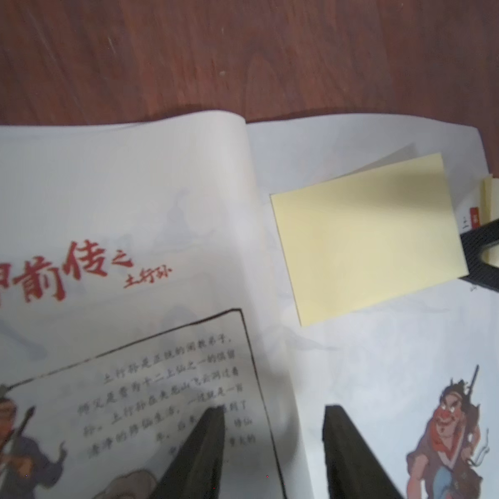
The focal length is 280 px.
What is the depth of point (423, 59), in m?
0.157
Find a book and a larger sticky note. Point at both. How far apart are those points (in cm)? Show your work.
Book: at (90, 310), depth ≈ 8.3 cm
Larger sticky note: at (367, 227), depth ≈ 12.5 cm
Offset across the image ≈ 9.9 cm
Depth offset = 12.5 - 8.3 = 4.2 cm
Straight-line distance = √(offset across the image² + depth offset²) = √(9.9² + 4.2²) = 10.8 cm
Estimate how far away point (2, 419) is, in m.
0.072
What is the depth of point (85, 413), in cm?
8.1
